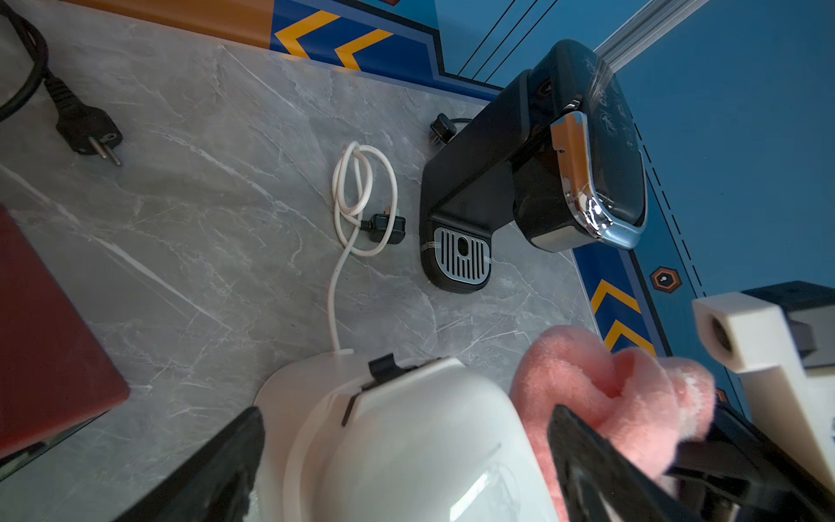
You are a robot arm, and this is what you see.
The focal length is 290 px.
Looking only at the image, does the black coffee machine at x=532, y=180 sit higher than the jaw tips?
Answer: yes
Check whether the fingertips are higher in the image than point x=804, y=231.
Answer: no
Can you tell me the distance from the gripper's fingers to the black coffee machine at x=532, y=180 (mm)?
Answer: 258
